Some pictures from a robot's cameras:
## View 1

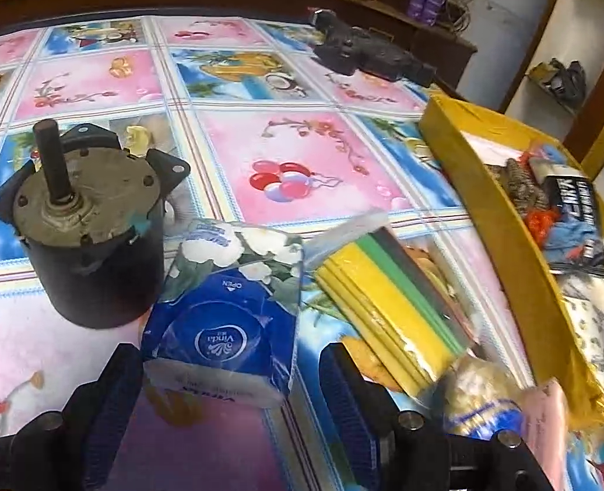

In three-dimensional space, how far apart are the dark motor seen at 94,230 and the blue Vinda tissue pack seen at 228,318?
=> Somewhere around 56mm.
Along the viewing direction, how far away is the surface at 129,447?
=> Roughly 107mm.
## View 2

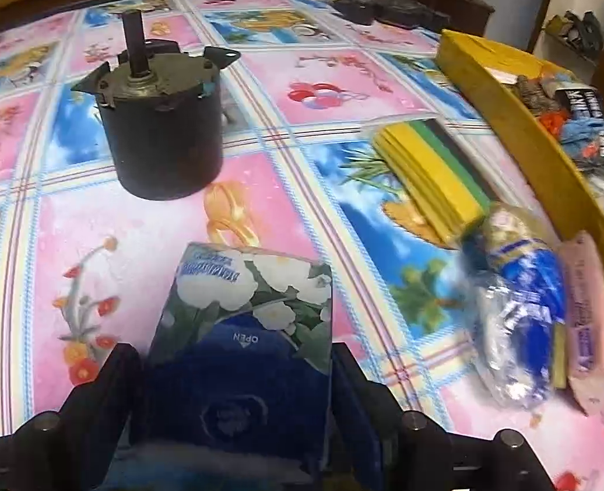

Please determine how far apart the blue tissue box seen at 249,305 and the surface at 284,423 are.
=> My estimate is 39mm.
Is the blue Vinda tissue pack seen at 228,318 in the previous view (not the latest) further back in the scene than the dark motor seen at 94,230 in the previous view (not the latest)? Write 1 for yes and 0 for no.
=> 1
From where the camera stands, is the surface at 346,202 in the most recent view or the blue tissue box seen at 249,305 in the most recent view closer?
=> The blue tissue box seen at 249,305 in the most recent view is nearer the lens.
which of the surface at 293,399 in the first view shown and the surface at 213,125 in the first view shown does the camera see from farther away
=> The more distant is the surface at 213,125 in the first view shown.
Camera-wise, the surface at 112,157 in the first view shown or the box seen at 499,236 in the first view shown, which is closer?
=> The surface at 112,157 in the first view shown, it seems.
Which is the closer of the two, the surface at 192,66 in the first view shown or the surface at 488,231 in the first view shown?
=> The surface at 488,231 in the first view shown is the nearer one.
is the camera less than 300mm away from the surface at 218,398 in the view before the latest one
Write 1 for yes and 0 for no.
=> 1
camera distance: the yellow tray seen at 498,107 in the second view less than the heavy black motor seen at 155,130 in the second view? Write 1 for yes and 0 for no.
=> 0
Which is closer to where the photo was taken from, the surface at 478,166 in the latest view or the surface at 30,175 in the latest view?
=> That's the surface at 30,175 in the latest view.
